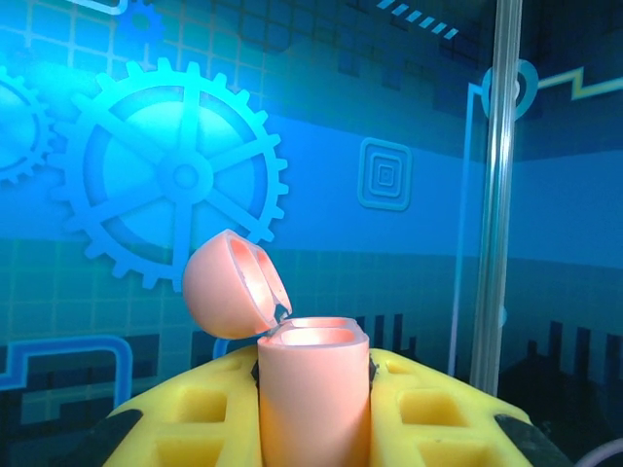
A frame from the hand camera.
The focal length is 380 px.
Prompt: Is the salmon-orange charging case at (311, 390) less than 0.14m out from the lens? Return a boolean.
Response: True

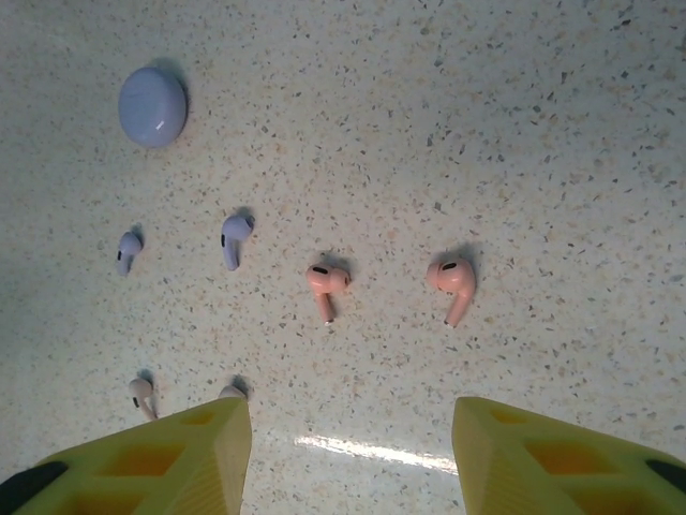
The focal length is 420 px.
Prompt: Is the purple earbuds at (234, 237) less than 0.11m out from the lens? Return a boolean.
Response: False

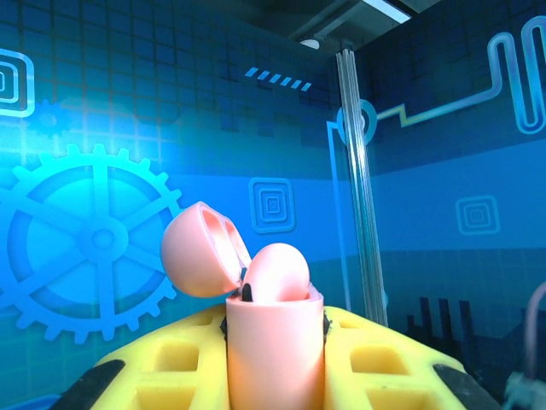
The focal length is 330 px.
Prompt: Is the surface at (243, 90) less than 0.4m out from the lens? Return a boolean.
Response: False

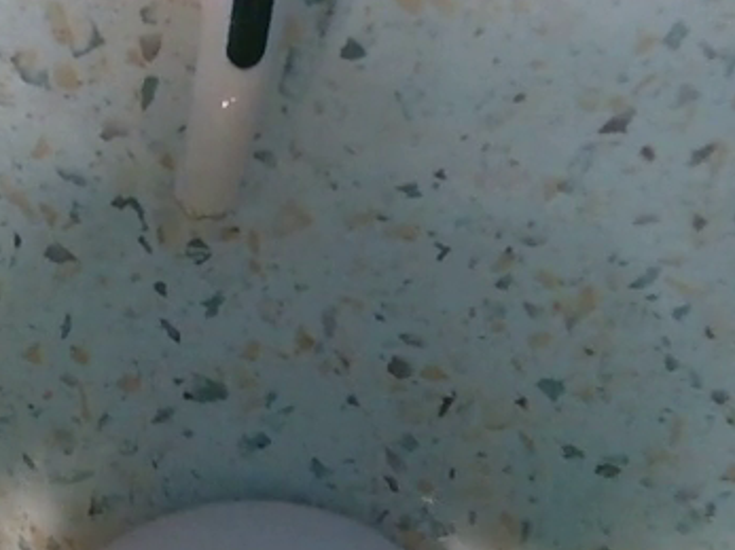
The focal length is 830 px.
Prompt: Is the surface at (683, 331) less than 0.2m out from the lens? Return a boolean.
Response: True

